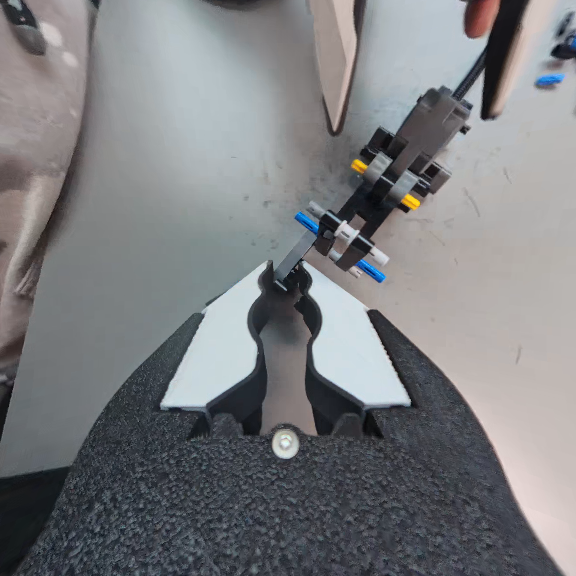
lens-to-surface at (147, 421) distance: 2 inches
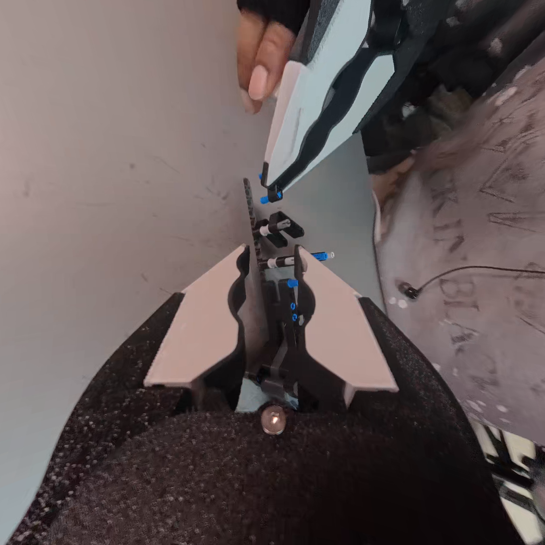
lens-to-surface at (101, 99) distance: 6 inches
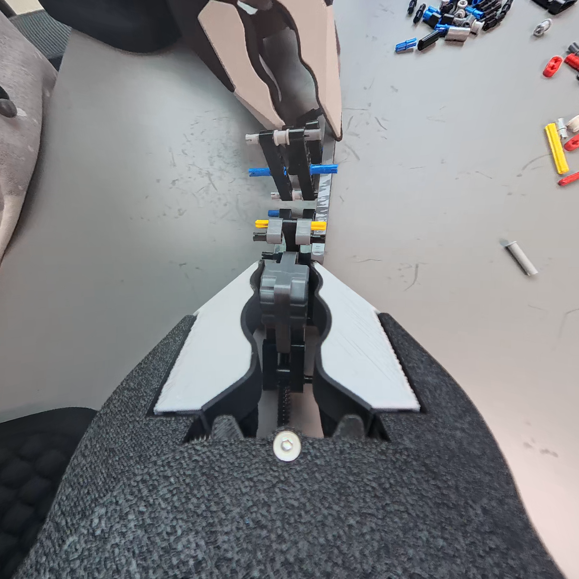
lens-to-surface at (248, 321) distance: 4 inches
